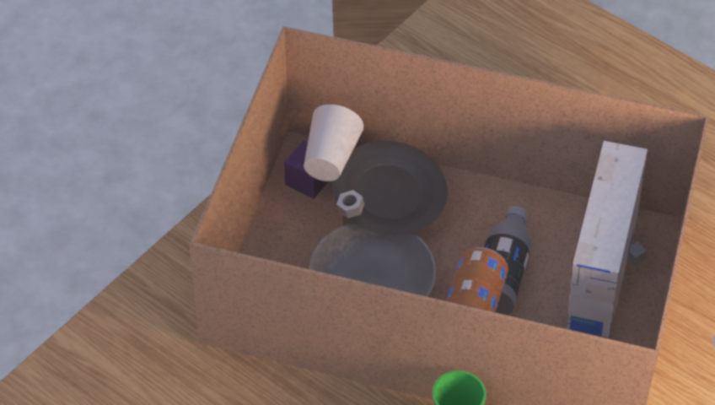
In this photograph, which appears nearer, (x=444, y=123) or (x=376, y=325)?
(x=376, y=325)

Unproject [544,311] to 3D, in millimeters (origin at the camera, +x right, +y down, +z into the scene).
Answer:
(257, 150, 2529)

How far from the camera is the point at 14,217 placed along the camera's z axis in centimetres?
383.2

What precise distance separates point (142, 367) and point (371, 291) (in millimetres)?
371

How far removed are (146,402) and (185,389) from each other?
5.5 cm

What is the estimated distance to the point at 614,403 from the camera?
7.649ft

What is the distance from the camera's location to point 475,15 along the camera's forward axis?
2.889 m

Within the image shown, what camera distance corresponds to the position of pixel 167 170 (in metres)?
3.914

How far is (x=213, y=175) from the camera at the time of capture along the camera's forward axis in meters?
3.908

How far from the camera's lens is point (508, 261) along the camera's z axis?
2.506 metres

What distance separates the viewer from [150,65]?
13.471ft

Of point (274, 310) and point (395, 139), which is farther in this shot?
point (395, 139)

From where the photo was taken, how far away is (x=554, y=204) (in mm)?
2648

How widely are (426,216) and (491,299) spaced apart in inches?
8.25

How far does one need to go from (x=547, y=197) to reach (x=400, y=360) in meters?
0.405

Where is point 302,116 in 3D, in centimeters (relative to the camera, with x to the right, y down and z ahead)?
(-8.1, -12.7, 269.5)

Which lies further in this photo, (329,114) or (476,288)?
(329,114)
